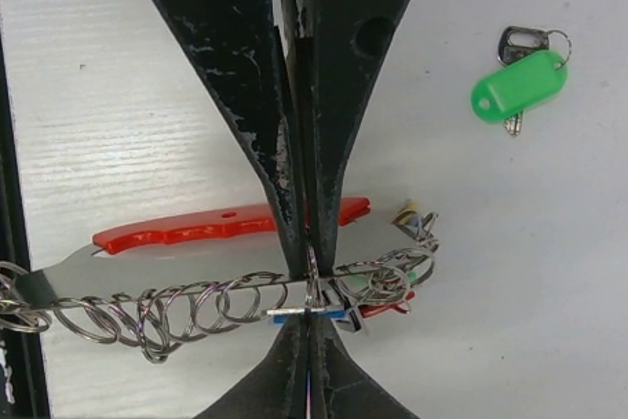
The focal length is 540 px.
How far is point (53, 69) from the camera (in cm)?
23.7
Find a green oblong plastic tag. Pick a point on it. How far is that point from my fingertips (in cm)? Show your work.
Where the fingertips would meet: pixel (310, 324), depth ≈ 14.9 cm
Green oblong plastic tag: pixel (532, 79), depth ≈ 25.1 cm
Ahead = object depth − fingertip depth = 25.1 − 14.9 = 10.2 cm
Right of the fingertips ≈ 10.3 cm
Down from the fingertips ≈ -10.3 cm
Total distance = √(ahead² + right² + down²) = √(10.2² + 10.3² + (-10.3)²) = 17.8 cm
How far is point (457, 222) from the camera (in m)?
0.253
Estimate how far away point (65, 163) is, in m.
0.237
